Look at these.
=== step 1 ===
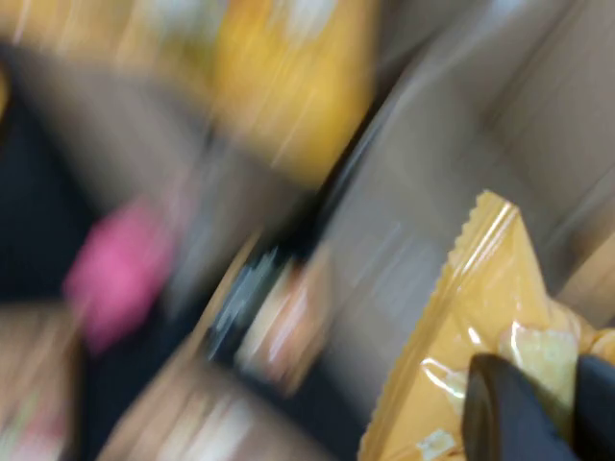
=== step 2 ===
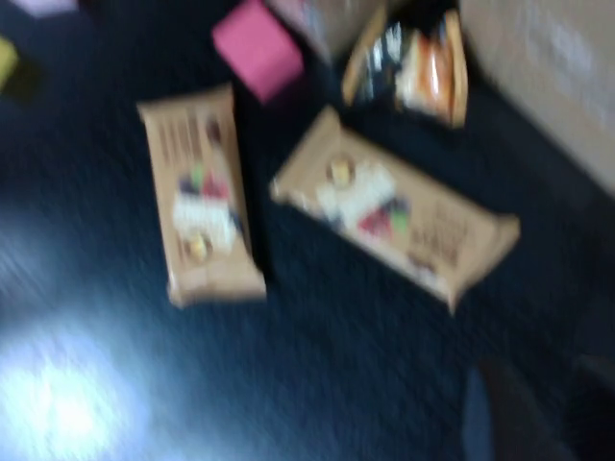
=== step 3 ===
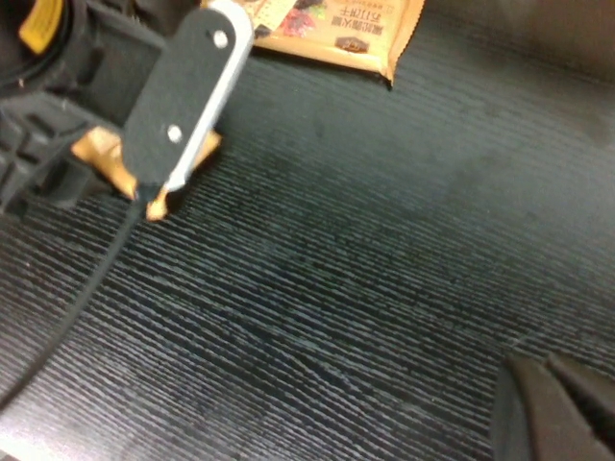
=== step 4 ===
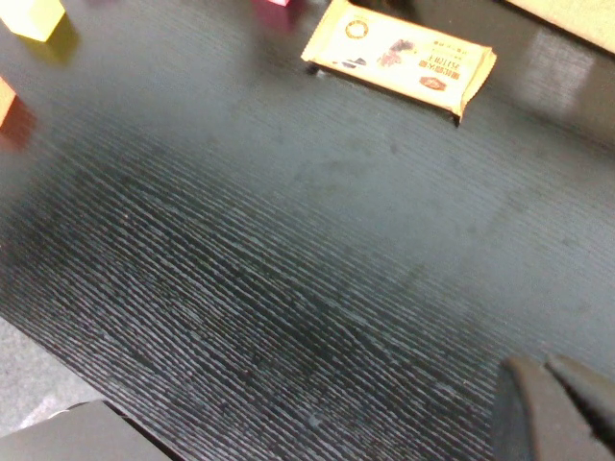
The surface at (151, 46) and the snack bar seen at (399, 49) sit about twenty centimetres from each other.
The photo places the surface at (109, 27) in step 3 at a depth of twenty-three centimetres.
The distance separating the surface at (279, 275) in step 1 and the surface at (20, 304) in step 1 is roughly seventeen centimetres.
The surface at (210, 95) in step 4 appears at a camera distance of forty-seven centimetres.
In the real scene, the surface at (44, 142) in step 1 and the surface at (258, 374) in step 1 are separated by twenty-four centimetres, point to point.
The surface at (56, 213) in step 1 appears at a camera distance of forty-two centimetres.
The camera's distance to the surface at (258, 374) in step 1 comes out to forty centimetres.
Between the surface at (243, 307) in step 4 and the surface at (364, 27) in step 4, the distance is twenty-five centimetres.
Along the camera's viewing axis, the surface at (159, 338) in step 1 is forty centimetres out.
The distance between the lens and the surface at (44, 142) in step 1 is forty-four centimetres.
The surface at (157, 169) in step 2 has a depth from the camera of thirty-eight centimetres.
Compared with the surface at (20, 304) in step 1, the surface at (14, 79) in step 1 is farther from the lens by six centimetres.
